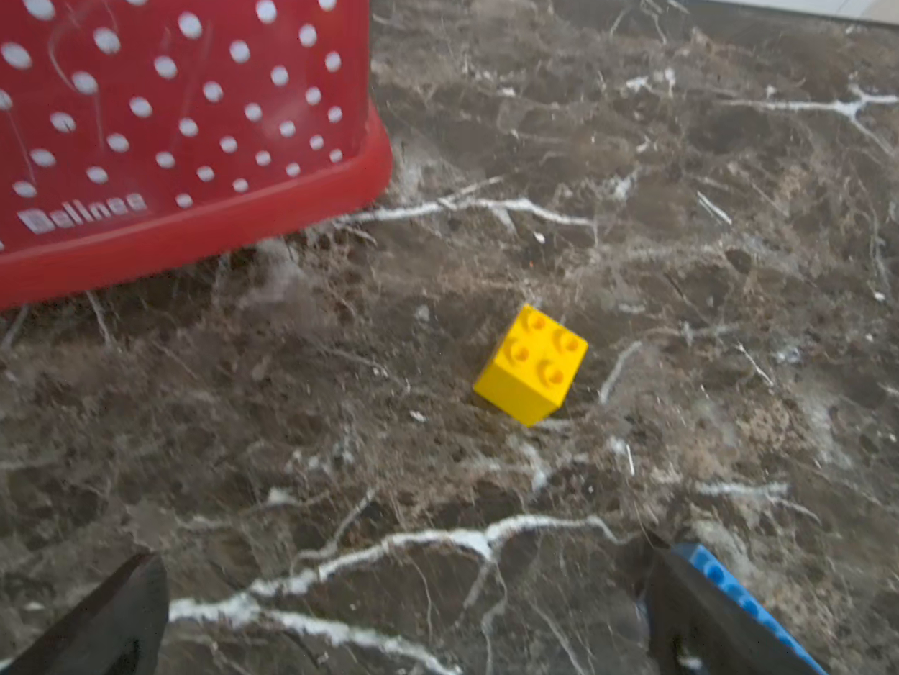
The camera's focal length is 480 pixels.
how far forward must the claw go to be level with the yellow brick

106 millimetres.

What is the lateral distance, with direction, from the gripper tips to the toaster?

Left: 111 millimetres.

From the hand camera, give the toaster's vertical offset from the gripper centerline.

Up: 75 millimetres.

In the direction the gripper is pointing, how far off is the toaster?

96 millimetres.

